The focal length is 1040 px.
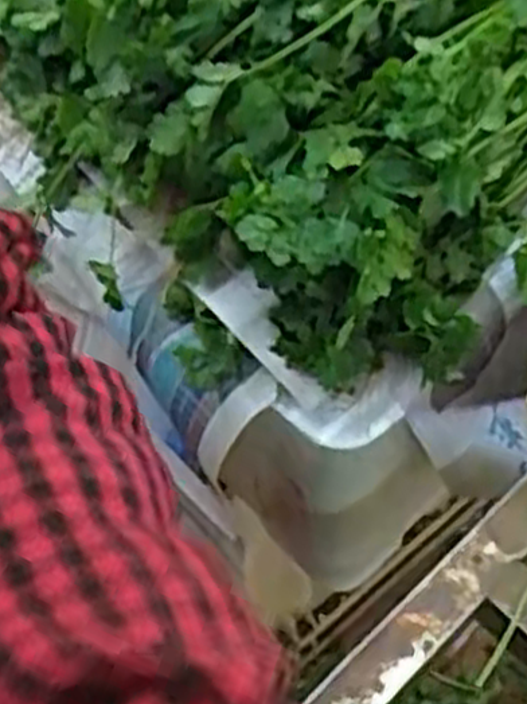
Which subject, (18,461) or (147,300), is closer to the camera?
(18,461)

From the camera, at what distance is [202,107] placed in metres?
0.459

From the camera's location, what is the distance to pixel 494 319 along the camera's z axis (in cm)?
55.7

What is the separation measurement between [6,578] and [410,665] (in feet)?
0.838

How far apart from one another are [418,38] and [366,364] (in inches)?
6.20

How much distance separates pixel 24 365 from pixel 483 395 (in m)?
0.343

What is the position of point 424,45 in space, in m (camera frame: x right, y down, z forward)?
(0.077, -0.147, 0.495)

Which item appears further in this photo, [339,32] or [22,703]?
[339,32]

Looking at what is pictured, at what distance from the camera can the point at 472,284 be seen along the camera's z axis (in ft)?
1.746

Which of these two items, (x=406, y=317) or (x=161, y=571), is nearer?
(x=161, y=571)

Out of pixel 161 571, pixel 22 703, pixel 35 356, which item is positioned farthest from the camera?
pixel 35 356

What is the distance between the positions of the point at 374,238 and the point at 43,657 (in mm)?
285

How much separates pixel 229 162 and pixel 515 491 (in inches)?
7.95

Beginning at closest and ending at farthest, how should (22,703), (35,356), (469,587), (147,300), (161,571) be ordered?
(22,703)
(161,571)
(35,356)
(469,587)
(147,300)

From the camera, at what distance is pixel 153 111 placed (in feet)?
1.562

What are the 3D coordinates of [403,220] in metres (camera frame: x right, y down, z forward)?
(0.065, -0.061, 0.475)

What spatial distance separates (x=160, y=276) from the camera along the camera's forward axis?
0.542m

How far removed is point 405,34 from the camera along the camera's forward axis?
0.489 metres

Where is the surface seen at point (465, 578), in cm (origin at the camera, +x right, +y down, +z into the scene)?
(9.1, 10.2, 46.3)

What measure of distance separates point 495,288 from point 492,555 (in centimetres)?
14.9

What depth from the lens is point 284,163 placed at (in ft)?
1.527

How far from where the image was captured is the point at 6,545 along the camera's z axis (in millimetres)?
245

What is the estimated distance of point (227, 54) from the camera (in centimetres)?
48.0
